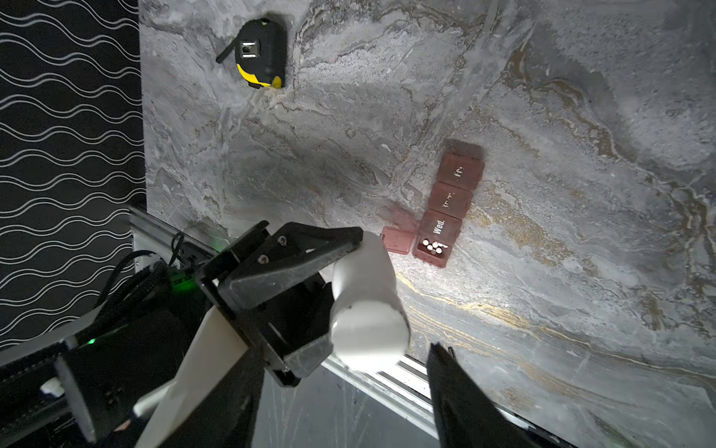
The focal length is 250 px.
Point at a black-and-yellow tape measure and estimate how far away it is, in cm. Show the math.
Position in the image: (259, 44)
Edge pixels: (244, 78), (281, 27)
Apparent size = √((281 - 244)² + (78 - 27)²) = 63 px
True size ≈ 7.7 cm
Depth = focal length × true size / apparent size = 250 × 7.7 / 63 = 30.6 cm
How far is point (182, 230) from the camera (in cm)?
51.8
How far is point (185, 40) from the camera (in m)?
0.419
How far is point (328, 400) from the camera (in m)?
0.409
